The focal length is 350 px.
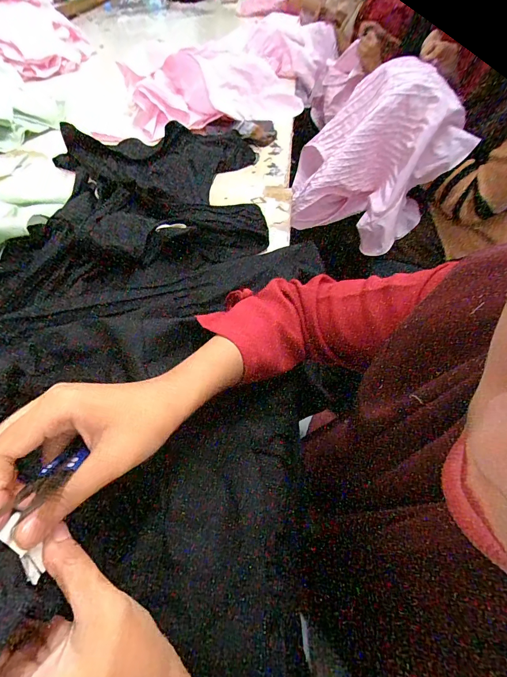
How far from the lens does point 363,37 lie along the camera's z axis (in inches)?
39.89

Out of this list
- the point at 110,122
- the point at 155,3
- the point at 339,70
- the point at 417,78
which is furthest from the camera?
the point at 155,3

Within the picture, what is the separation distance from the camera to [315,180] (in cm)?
81.0

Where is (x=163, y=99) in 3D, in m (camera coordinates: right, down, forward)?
(-0.211, -0.562, 0.816)

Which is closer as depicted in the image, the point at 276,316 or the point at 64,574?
the point at 64,574

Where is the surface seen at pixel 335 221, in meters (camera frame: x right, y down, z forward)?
(0.224, -0.318, 0.944)

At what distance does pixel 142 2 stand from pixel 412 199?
1.857 m

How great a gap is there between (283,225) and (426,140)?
37.8 cm

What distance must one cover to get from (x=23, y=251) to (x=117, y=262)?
0.406 feet

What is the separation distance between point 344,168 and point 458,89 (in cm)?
25.9

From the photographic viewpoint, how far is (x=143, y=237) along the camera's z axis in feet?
1.640

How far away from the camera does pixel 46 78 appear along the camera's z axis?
1.123 m

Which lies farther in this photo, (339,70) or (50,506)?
(339,70)

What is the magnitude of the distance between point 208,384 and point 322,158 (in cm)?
85.8

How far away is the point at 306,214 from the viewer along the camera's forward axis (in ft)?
2.966

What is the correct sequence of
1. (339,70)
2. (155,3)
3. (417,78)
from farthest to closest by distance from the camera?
(155,3)
(339,70)
(417,78)

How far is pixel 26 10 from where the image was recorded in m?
1.090

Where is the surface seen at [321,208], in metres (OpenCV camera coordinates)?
(0.175, -0.336, 0.896)

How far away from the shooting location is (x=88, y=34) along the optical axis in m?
1.967

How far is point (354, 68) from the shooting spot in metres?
1.108

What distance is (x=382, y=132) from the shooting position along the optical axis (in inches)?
29.48

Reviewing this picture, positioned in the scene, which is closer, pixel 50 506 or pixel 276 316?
pixel 50 506

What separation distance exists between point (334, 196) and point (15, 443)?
2.806 ft
